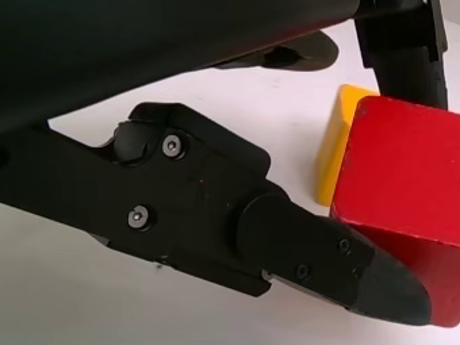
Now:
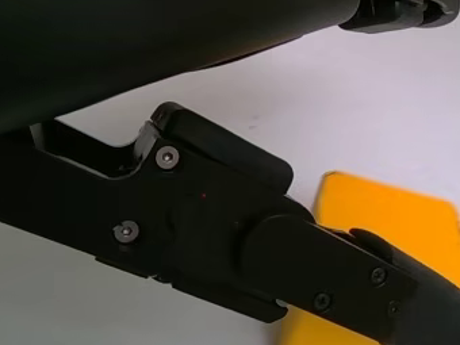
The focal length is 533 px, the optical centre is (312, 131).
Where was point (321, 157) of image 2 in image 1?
[325, 101]
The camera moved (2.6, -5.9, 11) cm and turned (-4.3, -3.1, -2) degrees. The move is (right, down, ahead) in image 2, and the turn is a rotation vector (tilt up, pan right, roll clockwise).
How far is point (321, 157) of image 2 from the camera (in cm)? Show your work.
In image 1: (325, 101)
Lens distortion: small
With the camera's turn undone = (325, 101) rotated by (4.3, 3.1, 2) degrees = (356, 61)
Parallax in y = 61 − 157 = -96 px
Pixels from centre = 61 − 131 = -70 px
Depth = (focal length × move down − pixels from centre × move ahead) ÷ parallax = (533 × (-5.9) − (-70) × 11) ÷ (-96) = (-3144.7 − (-770)) ÷ (-96) = -2374.7 ÷ (-96) = 24.7 cm
